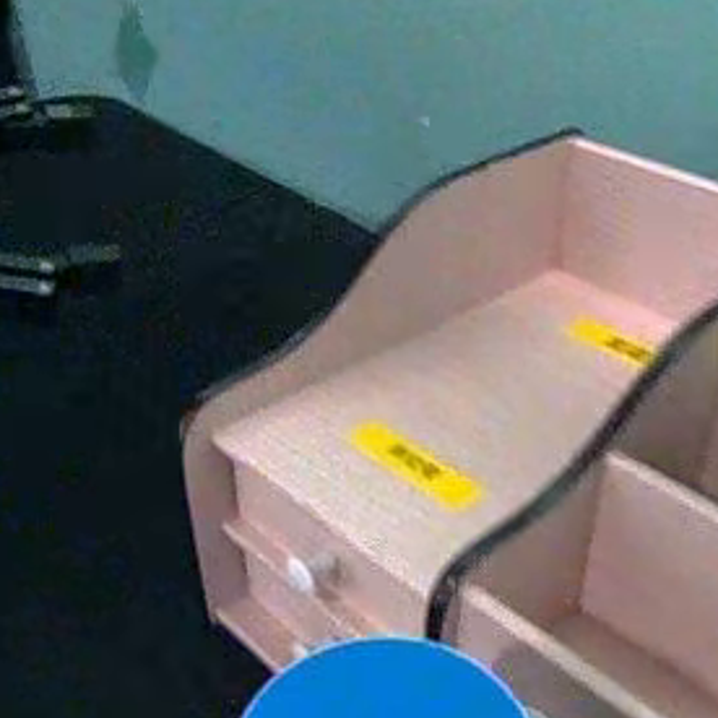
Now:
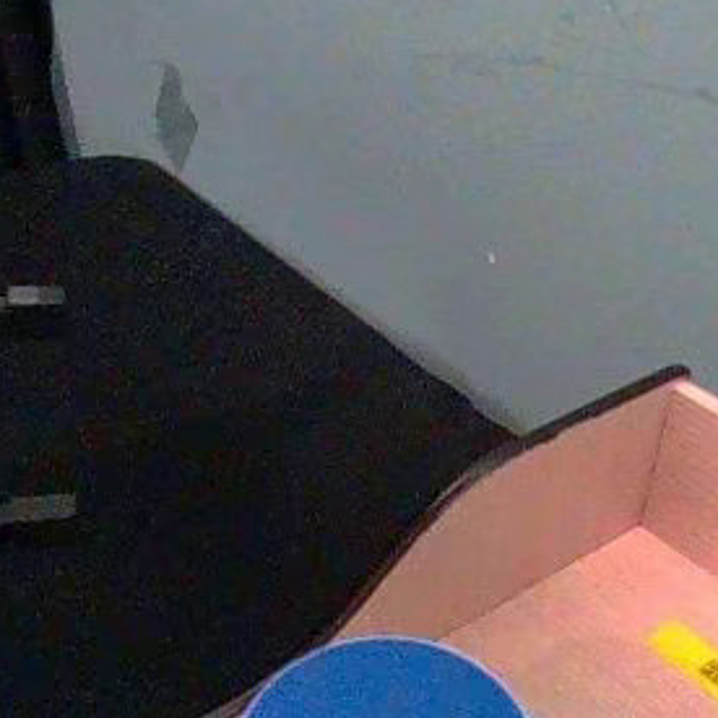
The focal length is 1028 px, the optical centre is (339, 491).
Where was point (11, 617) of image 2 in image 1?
[48, 420]
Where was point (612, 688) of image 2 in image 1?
[540, 357]
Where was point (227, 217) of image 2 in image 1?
[186, 135]
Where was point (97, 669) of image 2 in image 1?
[127, 447]
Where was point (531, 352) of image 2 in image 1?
hidden
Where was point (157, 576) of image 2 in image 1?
[166, 384]
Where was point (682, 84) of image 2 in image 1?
out of view
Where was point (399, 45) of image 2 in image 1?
out of view
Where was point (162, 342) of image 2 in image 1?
[144, 227]
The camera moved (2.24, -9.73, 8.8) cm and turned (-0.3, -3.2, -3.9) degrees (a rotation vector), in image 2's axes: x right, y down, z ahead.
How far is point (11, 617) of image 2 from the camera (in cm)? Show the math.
Same point in image 1: (48, 420)
Lens distortion: small
With the camera's turn undone = (48, 420) rotated by (0.3, 3.2, 3.9) degrees = (115, 398)
Parallax in y = 398 - 617 = -219 px
Pixels from centre = 398 - 491 = -93 px
Depth = (focal length * move down - pixels from centre * move ahead) / parallax = (1028 * (-9.73) - (-93) * 8.8) / (-219) = (-10002.44 - (-818.4)) / (-219) = -9184.04 / (-219) = 41.9 cm
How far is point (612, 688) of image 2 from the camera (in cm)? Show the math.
Same point in image 1: (540, 357)
Lens distortion: small
With the camera's turn undone = (540, 357) rotated by (0.3, 3.2, 3.9) degrees = (609, 366)
Parallax in y = 366 - 688 = -322 px
Pixels from centre = 366 - 491 = -125 px
Depth = (focal length * move down - pixels from centre * move ahead) / parallax = (1028 * (-9.73) - (-125) * 8.8) / (-322) = (-10002.44 - (-1100)) / (-322) = -8902.44 / (-322) = 27.6 cm
